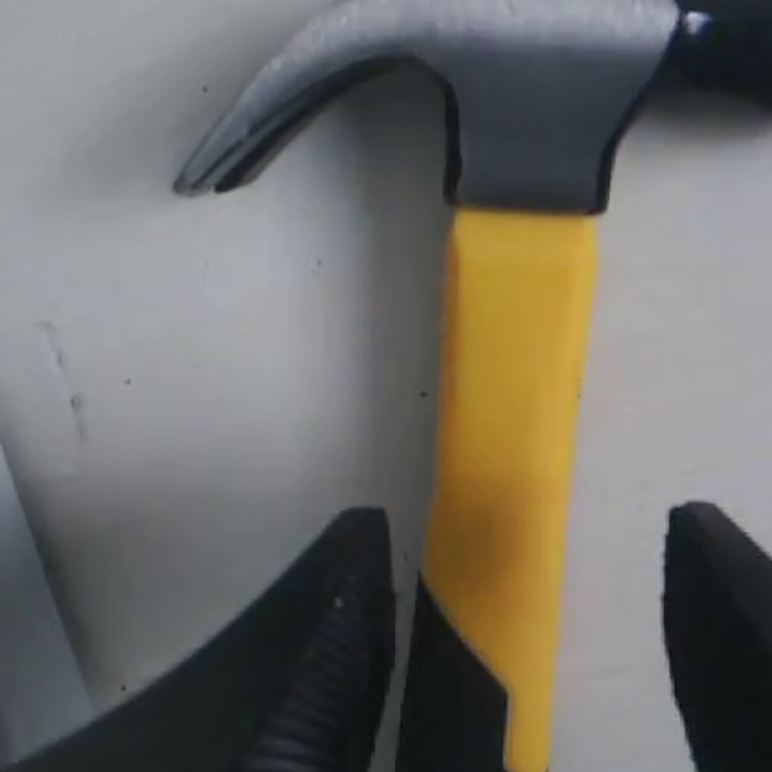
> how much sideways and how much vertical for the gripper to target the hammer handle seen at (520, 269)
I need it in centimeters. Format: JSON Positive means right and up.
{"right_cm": -0.1, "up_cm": 3.3}
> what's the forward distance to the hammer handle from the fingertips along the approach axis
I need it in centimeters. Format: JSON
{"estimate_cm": 3.4}
